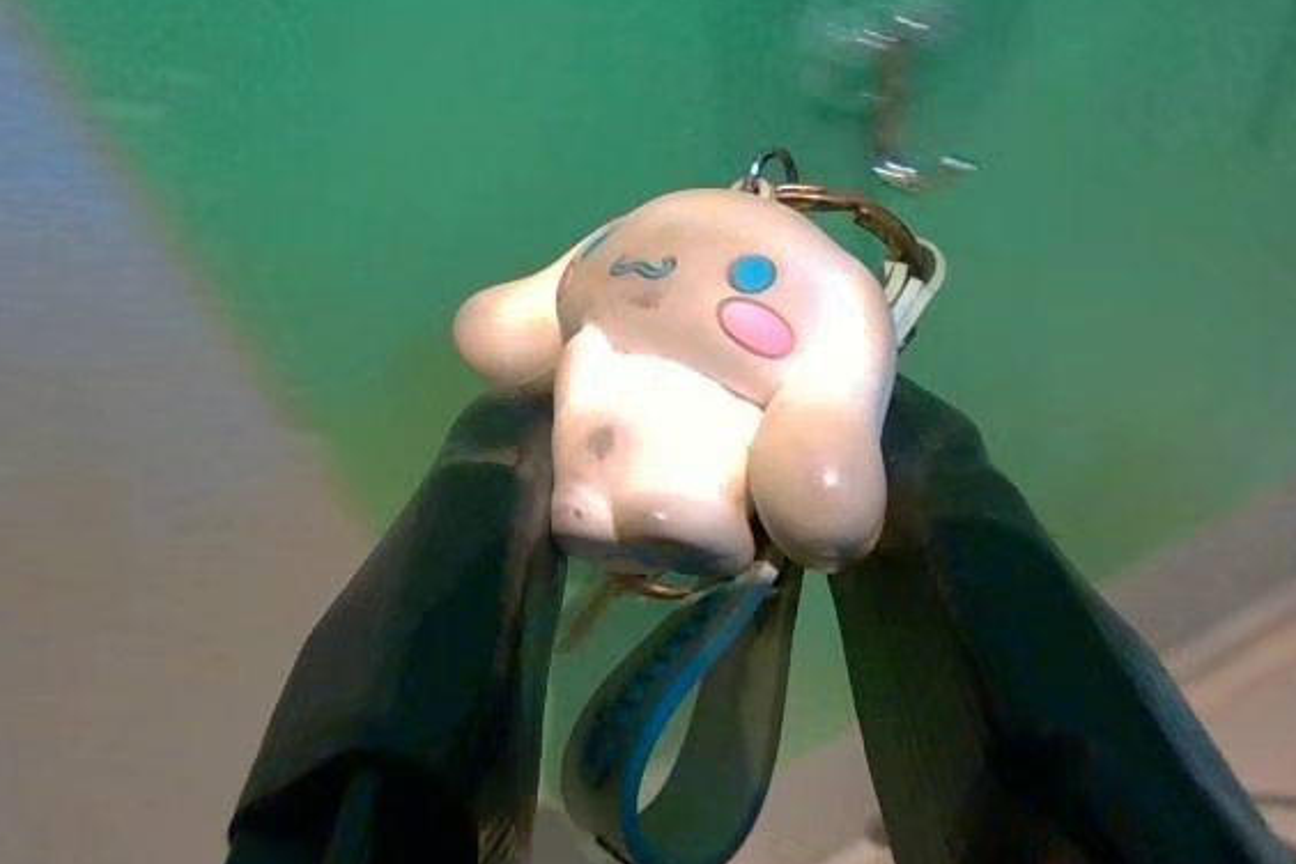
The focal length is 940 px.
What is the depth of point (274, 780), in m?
0.06
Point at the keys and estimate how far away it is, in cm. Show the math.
Position in the image: (688, 378)
Opposite edges: (659, 197), (801, 566)
Span in pixels = √((801 − 659)² + (566 − 197)²) = 395 px
Actual span ≈ 3.7 cm
Distance = focal length × actual span ÷ span in pixels = 940 × 3.7 ÷ 395 = 8.8 cm
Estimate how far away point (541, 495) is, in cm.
7.8
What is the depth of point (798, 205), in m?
0.11
